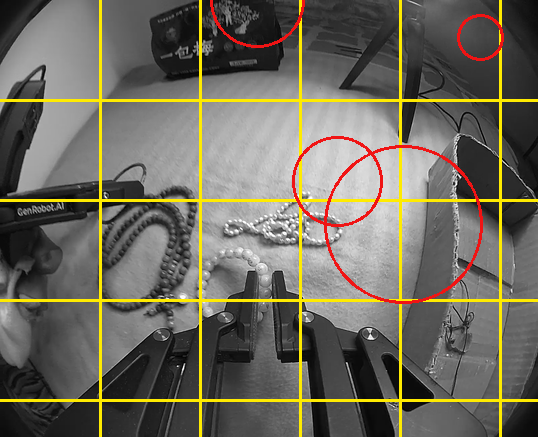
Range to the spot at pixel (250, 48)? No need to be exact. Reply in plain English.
Along the camera's viewing axis, the spot at pixel (250, 48) is 24 cm out.
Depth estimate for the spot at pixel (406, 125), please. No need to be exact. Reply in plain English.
Relative to the camera, the spot at pixel (406, 125) sits at a depth of 18 cm.
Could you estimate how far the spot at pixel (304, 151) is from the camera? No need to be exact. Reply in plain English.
Seen from the camera, the spot at pixel (304, 151) lies at a depth of 19 cm.
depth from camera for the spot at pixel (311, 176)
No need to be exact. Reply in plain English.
The spot at pixel (311, 176) sits 18 cm from the camera.
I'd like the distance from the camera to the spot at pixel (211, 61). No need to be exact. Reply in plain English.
Relative to the camera, the spot at pixel (211, 61) sits at a depth of 27 cm.
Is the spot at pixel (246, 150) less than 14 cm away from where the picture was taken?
no
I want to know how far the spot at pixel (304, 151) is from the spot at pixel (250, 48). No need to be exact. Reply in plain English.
Measured in 3D, the distance from the spot at pixel (304, 151) to the spot at pixel (250, 48) is 22 cm.
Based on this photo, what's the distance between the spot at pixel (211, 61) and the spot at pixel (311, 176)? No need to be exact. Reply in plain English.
The straight-line distance between the spot at pixel (211, 61) and the spot at pixel (311, 176) is 29 cm.
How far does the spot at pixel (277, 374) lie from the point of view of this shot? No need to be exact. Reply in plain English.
The range from the camera to the spot at pixel (277, 374) is 12 cm.
